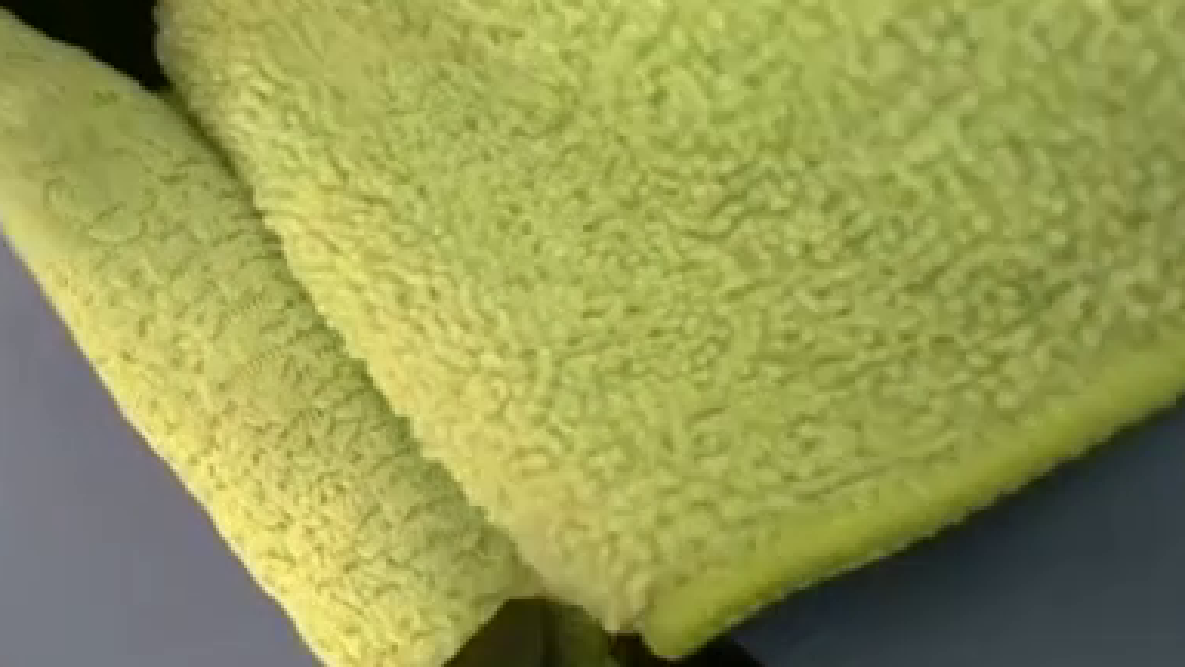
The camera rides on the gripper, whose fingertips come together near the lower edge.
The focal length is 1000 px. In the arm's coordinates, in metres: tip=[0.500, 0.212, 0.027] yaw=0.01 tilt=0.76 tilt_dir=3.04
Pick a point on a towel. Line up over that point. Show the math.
Towel: at (640, 242)
Going straight down, the gripper lands at: (587, 643)
Gap right in the picture ≈ -0.004 m
Gap up in the picture ≈ 0.042 m
Picture right, in the arm's axes = (cos(yaw), sin(yaw)) = (cos(0.01), sin(0.01)) = (1.000, 0.010)
Picture up, in the arm's axes = (-sin(yaw), cos(yaw)) = (-0.010, 1.000)
Move = gap right × picture right + gap up × picture up = -0.004 × (1.000, 0.010) + 0.042 × (-0.010, 1.000) = (-0.004, 0.042) m
New position = tip + move = (0.500, 0.212) + (-0.004, 0.042) = (0.496, 0.254) m
Length of the move = √((-0.004)² + 0.042²) = 0.042 m
Already lined up (within 0.02 m)? 0.042 ≥ 0.02, so no
